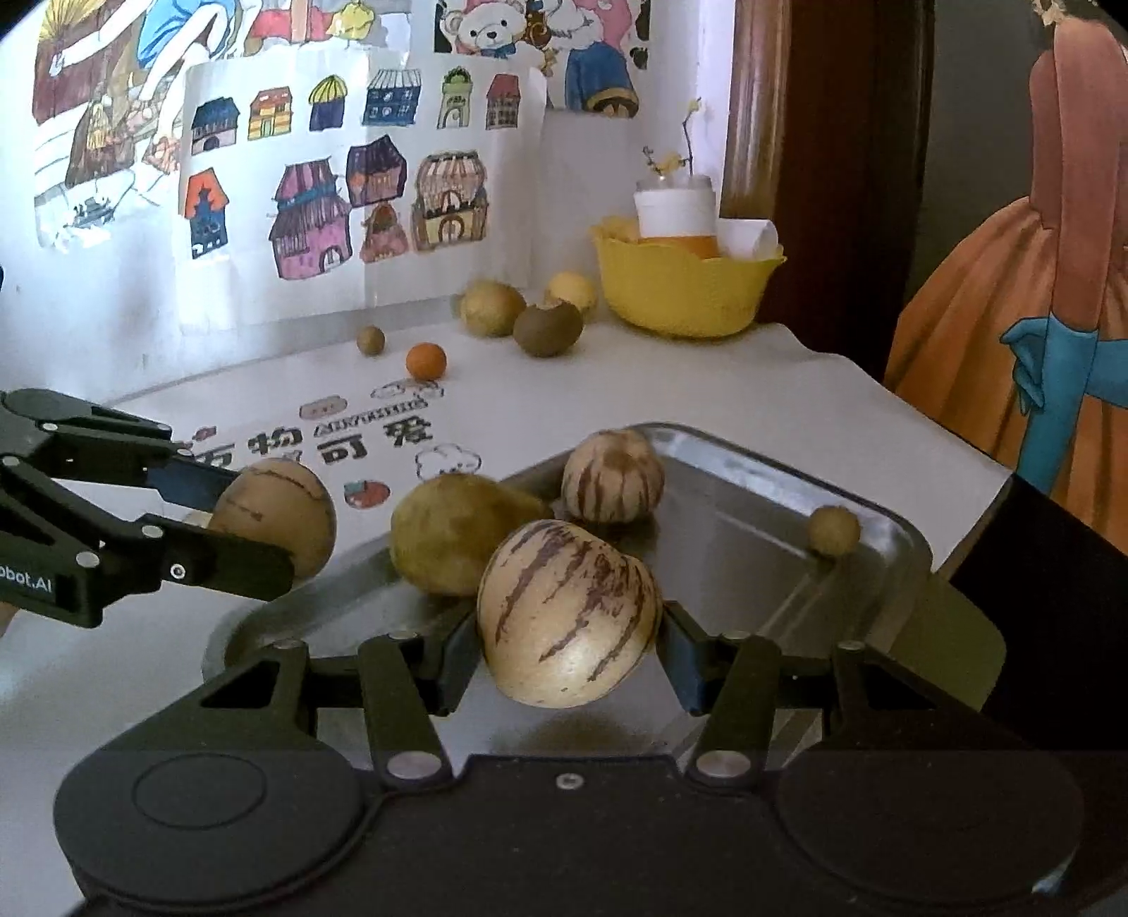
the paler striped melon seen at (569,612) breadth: 45 mm.
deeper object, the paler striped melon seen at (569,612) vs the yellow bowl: The yellow bowl.
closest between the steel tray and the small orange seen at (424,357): The steel tray.
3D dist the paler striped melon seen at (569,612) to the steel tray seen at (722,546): 157 mm.
